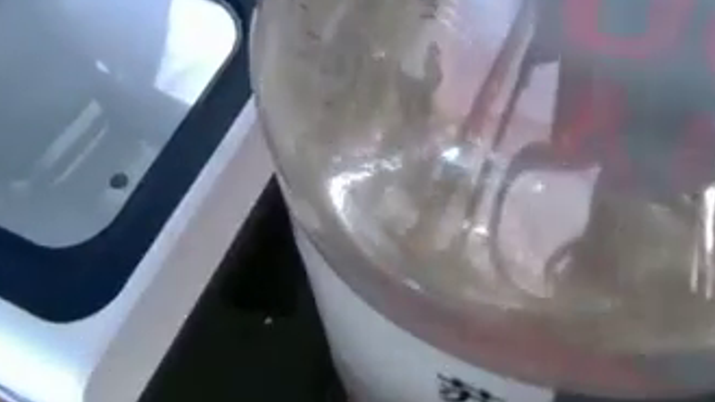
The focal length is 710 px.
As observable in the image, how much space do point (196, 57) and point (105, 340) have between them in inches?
2.58

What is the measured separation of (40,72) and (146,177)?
0.137ft

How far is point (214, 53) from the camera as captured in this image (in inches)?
6.75

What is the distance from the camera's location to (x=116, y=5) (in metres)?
0.18

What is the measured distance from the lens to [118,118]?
16.9cm

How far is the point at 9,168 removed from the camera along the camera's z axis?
166mm

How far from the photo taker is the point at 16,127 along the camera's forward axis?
0.17 meters

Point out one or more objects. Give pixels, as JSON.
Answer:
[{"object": "bottle", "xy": [648, 155]}]

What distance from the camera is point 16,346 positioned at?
15.0cm

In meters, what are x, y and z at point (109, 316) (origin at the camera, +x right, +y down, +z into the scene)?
(-0.046, 0.022, 0.149)

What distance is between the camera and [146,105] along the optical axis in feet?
0.56

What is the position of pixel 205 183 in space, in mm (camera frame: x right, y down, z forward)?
(-31, -4, 156)

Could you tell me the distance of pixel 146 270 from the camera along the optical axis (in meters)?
0.15
